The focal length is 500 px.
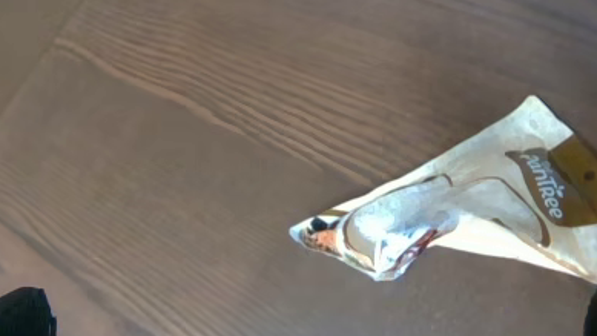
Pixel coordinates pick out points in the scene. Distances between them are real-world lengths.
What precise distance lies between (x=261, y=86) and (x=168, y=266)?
188 mm

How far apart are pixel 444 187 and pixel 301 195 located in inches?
4.93

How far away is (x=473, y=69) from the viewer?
1.422 ft

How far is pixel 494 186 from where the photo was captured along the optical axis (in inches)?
13.39

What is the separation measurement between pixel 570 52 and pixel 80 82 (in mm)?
488

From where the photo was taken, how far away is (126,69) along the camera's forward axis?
0.53 m

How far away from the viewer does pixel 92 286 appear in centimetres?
45.3

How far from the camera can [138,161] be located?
48.7 cm

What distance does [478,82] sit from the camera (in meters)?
0.43

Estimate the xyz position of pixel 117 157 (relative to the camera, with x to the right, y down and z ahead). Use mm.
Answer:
(-182, -11, 496)

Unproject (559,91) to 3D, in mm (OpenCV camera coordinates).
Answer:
(214, -63, 408)

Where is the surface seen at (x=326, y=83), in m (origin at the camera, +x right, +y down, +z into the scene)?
(0.026, -0.080, 0.465)

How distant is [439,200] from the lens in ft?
1.16

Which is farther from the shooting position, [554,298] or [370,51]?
[370,51]

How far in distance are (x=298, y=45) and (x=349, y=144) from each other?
12.1 cm

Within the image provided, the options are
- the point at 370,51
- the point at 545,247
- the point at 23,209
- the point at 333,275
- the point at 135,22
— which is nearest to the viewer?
the point at 545,247

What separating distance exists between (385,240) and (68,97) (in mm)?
393

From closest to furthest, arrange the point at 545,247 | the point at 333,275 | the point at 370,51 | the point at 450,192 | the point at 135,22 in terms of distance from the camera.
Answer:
the point at 545,247 → the point at 450,192 → the point at 333,275 → the point at 370,51 → the point at 135,22

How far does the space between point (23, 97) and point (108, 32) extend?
0.12 metres

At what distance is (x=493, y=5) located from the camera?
0.45 metres

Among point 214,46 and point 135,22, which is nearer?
point 214,46

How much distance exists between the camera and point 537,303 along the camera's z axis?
361mm
